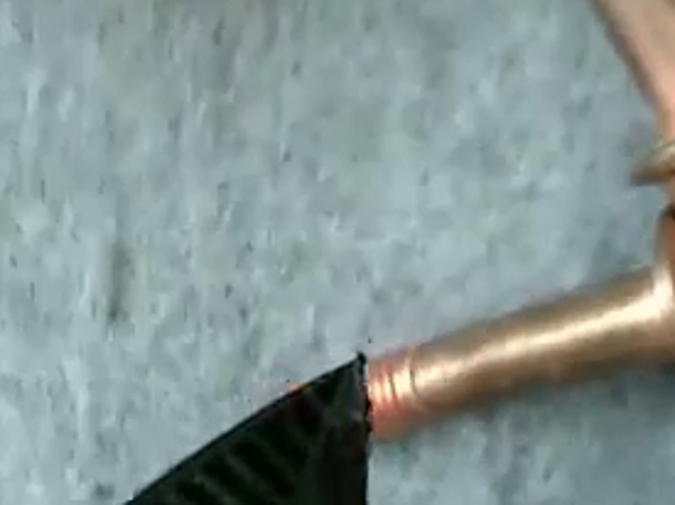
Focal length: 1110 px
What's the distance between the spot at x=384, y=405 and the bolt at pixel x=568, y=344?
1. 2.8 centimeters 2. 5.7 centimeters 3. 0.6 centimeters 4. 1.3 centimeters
1
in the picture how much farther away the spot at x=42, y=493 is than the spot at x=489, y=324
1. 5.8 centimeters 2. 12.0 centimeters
1
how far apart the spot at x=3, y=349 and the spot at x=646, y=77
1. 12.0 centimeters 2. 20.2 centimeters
1
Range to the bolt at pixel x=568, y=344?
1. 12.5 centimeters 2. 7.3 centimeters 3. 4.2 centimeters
1
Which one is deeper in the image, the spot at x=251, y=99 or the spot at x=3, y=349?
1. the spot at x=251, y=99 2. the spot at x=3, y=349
2
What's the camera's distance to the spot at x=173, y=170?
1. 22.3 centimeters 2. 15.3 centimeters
2
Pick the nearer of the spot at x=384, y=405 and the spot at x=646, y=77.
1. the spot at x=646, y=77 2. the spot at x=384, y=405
1
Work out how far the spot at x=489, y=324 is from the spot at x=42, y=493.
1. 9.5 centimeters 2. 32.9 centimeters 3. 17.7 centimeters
1
